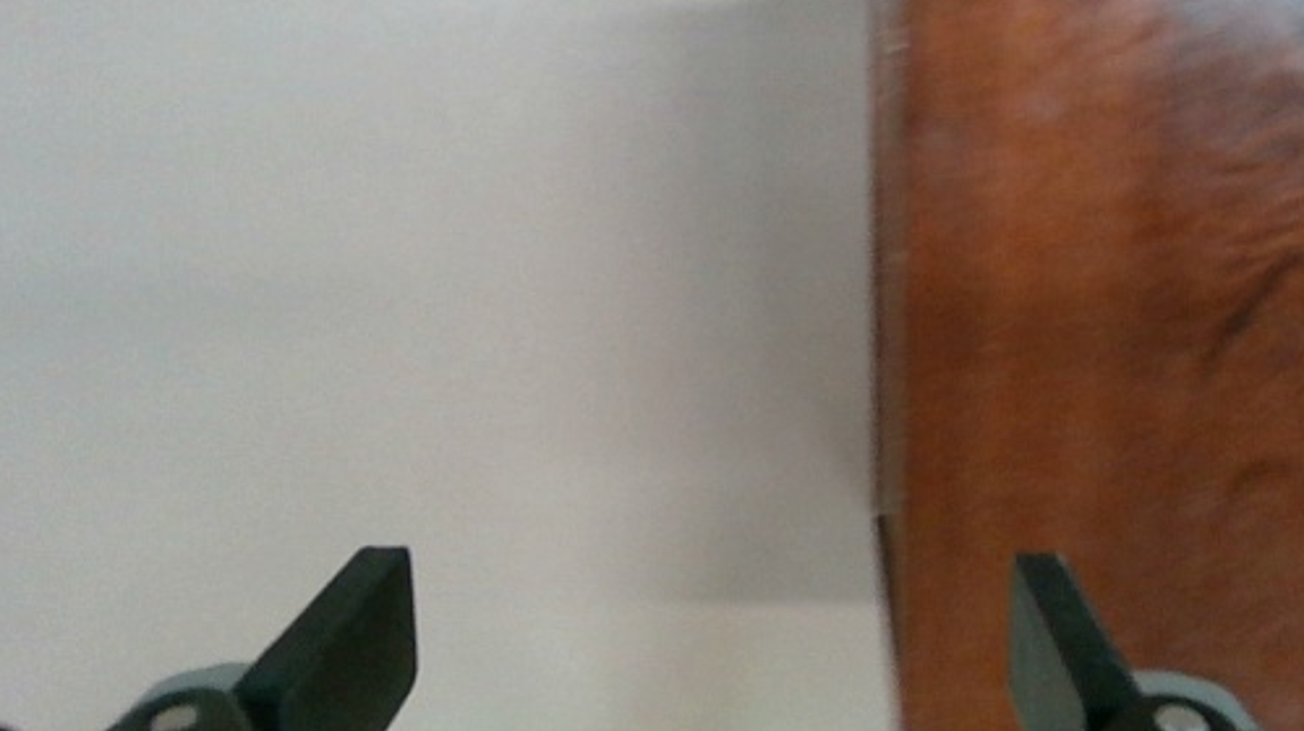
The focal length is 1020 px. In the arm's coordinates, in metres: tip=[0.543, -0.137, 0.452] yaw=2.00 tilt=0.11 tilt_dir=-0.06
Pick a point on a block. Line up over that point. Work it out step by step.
Block: pixel (1216, 212)
Spot straight below the gripper: (796, 185)
Error right in the image ≈ 0.172 m
Error up in the image ≈ 0.019 m (measured in the arm's xy plane; from this camera angle, the point appears below the landing spot)
Image right, in the arm's axes = (cos(yaw), sin(yaw)) = (cos(2.00), sin(2.00)) = (-0.416, 0.909)
Image up, in the arm's axes = (-sin(yaw), cos(yaw)) = (-0.909, -0.416)
Move = error right × image right + error up × image up = 0.172 × (-0.416, 0.909) + 0.019 × (-0.909, -0.416) = (-0.089, 0.148) m
Goal = tip + move = (0.543, -0.137) + (-0.089, 0.148) = (0.454, 0.011) m
Distance to move = √((-0.089)² + 0.148²) = 0.173 m
Lined up before moving (within 0.02 m)? 0.173 ≥ 0.02, so no
